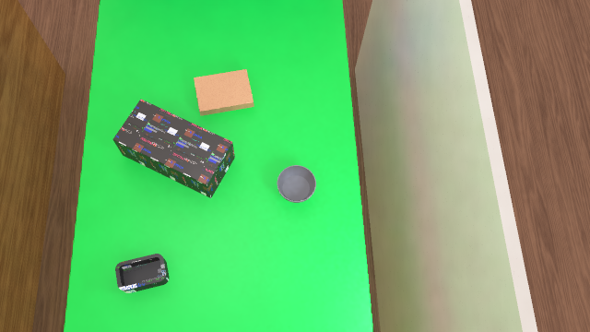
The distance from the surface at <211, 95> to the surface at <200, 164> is 19.4cm.
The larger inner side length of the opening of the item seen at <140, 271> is 7.6cm.
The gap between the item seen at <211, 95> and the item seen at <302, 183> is 17.1cm.
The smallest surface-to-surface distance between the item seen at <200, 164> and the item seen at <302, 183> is 10.6cm.
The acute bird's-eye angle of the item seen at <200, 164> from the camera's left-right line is 26 deg.
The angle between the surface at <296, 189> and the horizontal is 0 deg.
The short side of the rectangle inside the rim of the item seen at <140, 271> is 4.0cm.
